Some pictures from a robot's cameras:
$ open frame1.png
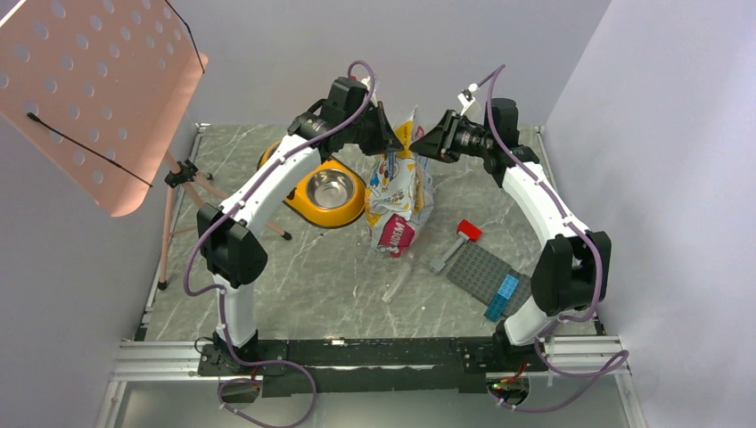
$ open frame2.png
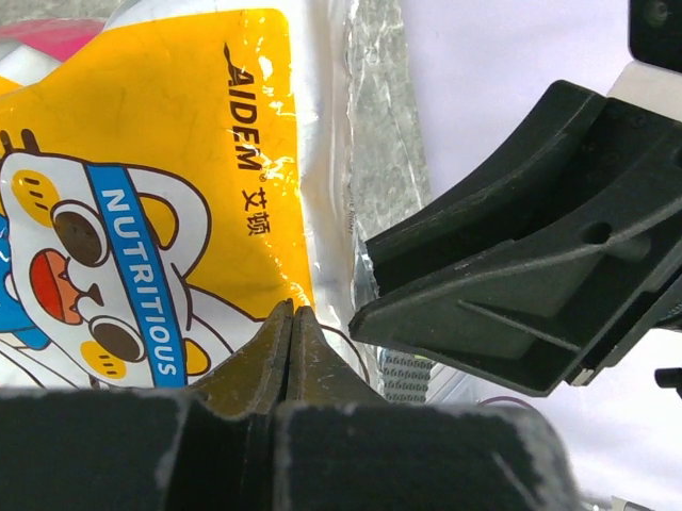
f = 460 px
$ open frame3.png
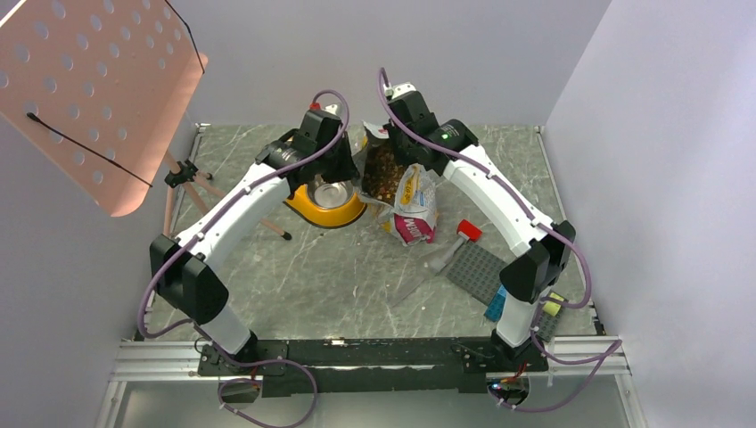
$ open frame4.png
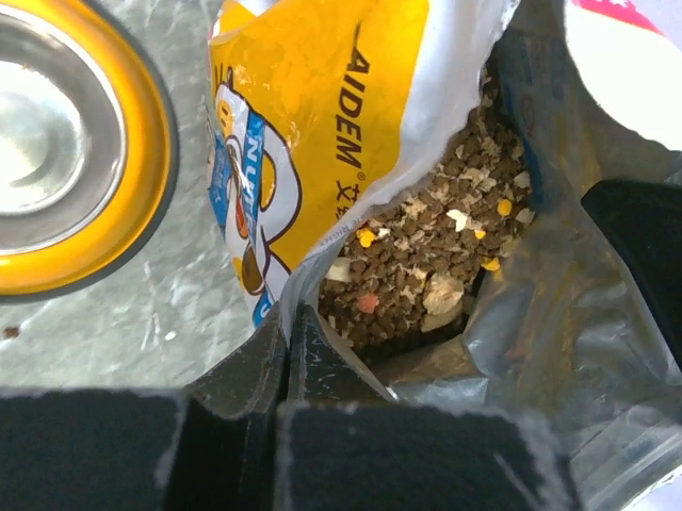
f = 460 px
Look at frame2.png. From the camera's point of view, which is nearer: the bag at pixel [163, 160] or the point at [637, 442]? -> the bag at pixel [163, 160]
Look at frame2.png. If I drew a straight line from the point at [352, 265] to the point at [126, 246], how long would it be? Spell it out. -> three inches
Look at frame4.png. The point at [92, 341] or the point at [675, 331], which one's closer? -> the point at [675, 331]
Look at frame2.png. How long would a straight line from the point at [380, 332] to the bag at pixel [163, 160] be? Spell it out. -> four inches
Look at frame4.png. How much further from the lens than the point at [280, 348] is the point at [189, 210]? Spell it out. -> ten inches
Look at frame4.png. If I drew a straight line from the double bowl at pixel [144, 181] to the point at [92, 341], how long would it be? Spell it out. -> five inches
